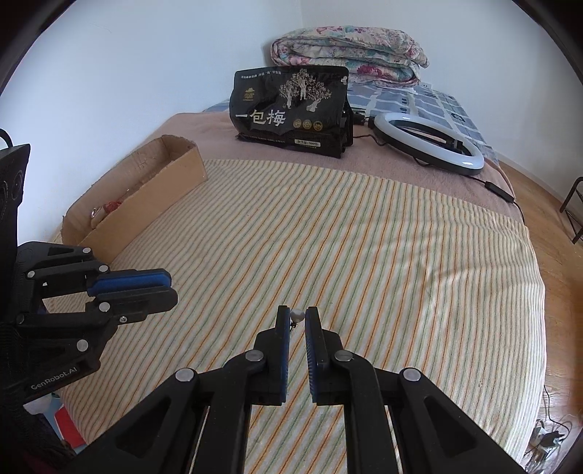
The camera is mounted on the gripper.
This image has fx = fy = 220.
The surface at (174, 169) closer than 20in to the lens? -> Yes
Let me know the depth of the surface at (416, 357). (in inches) -> 6.0in
Checking: how far is the surface at (416, 357) from the surface at (174, 169)? (in inches) -> 14.0in
Does the surface at (238, 339) lie farther from the camera than the surface at (429, 100)? -> No
Who's farther from the camera here, the surface at (378, 296) or the surface at (259, 395)? -> The surface at (378, 296)
